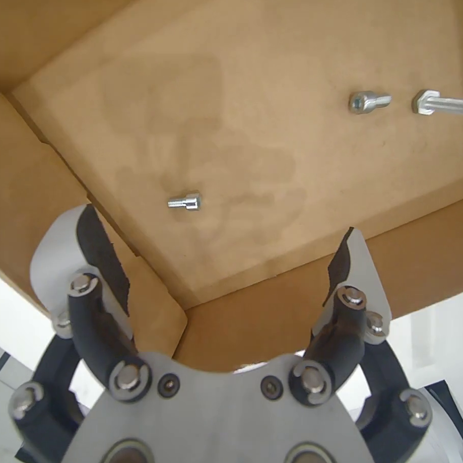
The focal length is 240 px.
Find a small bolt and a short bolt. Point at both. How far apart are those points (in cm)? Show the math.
Small bolt: pixel (186, 201), depth ~ 16.3 cm
Short bolt: pixel (368, 102), depth ~ 13.2 cm
Difference in the image plane ~ 11.8 cm
Depth difference = 16.3 - 13.2 = 3.1 cm
Distance = sqrt(difference in the image plane**2 + depth difference**2) = sqrt(11.8**2 + 3.1**2) = 12.2 cm
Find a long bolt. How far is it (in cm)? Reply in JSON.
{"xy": [449, 105], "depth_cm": 12.1}
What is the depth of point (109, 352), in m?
0.069
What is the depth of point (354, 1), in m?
0.119
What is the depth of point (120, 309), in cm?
8.9
